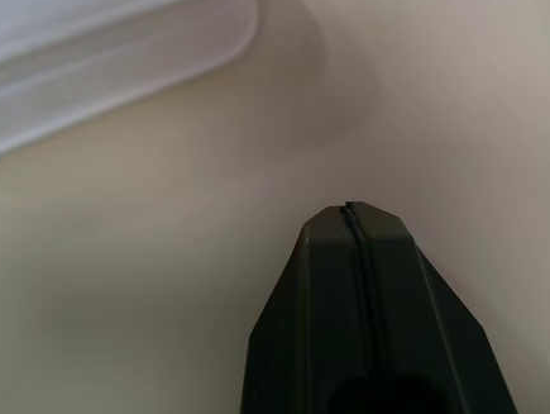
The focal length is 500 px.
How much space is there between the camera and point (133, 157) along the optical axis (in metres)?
0.10

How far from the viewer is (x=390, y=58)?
108 millimetres

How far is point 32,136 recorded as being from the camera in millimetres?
96

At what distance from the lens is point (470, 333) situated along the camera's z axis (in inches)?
2.47

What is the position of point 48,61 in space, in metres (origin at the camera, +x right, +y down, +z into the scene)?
(-0.038, -0.024, 0.084)

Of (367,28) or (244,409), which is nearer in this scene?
(244,409)

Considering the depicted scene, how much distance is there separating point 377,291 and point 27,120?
0.231 feet

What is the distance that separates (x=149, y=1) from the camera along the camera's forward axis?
0.09m

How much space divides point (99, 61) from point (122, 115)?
0.041 feet

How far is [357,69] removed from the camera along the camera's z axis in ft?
0.35

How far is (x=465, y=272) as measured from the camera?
0.09 meters

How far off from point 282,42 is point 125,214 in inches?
1.94

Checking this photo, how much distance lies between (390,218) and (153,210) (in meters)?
0.04

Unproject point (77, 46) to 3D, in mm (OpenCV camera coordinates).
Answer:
(-33, -27, 84)

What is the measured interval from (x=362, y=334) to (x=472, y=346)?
0.01 metres

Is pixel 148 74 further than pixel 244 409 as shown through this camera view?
Yes

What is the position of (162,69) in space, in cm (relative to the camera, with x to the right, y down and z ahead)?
(-2.2, -2.7, 9.8)

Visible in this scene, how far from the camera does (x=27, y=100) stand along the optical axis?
0.09 metres

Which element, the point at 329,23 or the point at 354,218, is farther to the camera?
the point at 329,23

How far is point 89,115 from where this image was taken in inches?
3.86

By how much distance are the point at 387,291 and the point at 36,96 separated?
0.07 m
